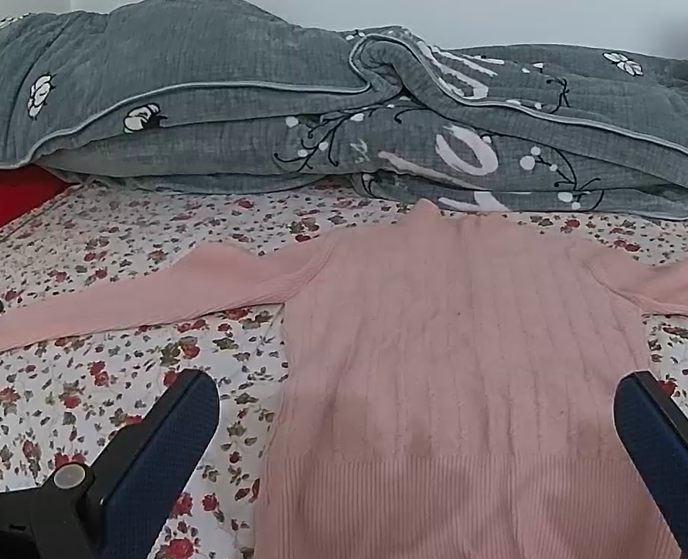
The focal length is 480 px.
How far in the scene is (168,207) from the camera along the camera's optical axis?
0.73 meters

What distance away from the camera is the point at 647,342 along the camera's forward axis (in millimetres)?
389

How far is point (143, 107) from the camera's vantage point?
656mm

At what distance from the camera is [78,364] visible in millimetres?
427

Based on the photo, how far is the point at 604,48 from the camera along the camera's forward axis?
0.79 m

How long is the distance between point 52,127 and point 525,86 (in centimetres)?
80.2

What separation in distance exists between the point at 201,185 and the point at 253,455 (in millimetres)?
531

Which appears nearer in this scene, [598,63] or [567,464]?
[567,464]

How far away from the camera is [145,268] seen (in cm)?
58.0

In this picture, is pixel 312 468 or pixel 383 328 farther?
pixel 383 328

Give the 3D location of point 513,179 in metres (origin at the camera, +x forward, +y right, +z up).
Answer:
(0.646, 0.244, 0.144)

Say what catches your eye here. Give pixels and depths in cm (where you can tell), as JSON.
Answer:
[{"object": "red pillow", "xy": [4, 197]}, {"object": "pink ribbed sweater", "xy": [456, 383], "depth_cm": 37.9}, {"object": "floral bedsheet", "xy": [62, 383], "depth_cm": 40.6}, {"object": "rolled grey quilt", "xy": [394, 127], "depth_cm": 65.4}]

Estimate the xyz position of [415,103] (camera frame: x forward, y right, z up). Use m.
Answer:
(0.681, 0.104, 0.266)

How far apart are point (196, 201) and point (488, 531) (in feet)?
2.11

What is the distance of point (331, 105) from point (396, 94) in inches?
4.05

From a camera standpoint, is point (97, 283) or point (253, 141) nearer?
point (97, 283)

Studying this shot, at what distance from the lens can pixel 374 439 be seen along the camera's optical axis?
346 mm

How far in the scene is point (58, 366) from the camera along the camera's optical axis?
42.4cm
